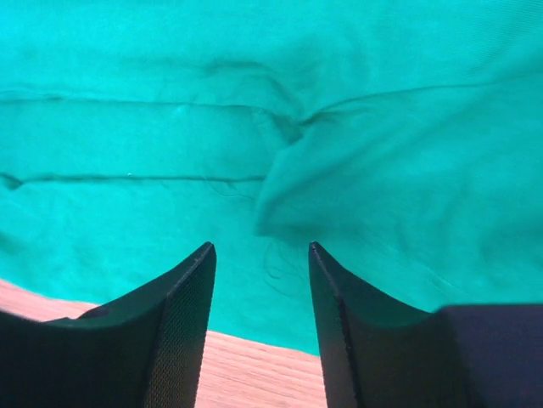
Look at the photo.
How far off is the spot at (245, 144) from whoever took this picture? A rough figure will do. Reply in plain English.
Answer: The camera sees the spot at (245, 144) at a depth of 184 millimetres.
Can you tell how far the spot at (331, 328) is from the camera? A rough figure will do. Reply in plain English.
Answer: The camera sees the spot at (331, 328) at a depth of 90 millimetres.
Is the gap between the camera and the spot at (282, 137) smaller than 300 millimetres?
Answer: Yes.
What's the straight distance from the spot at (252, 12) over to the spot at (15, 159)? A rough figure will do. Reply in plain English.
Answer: Taking depth into account, the spot at (252, 12) and the spot at (15, 159) are 205 millimetres apart.
